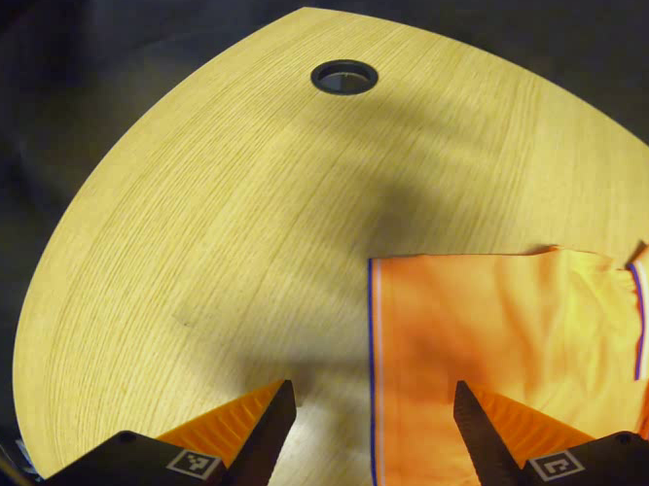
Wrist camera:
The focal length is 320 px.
Between the spot at x=537, y=468 and the shirt near x=494, y=338, which is at greater depth?
Answer:
The shirt near x=494, y=338
Need to know how much deeper the spot at x=620, y=137 is than the spot at x=528, y=252. Answer in centimetres.
Answer:
Around 3.6 cm
Looking at this photo, is the spot at x=246, y=319 farther from the camera than the spot at x=417, y=162?
Answer:
No
How do the spot at x=613, y=136 and the spot at x=485, y=308 compare, which is closer to the camera?
Answer:
The spot at x=485, y=308
What is the Euclidean distance between the shirt near x=494, y=338 and the spot at x=417, y=162 in centimetres?
Answer:
Around 14.0 cm
Quick check: how far is the spot at x=485, y=308 from the spot at x=613, y=136 in centimetres?
Answer:
Around 28.5 cm
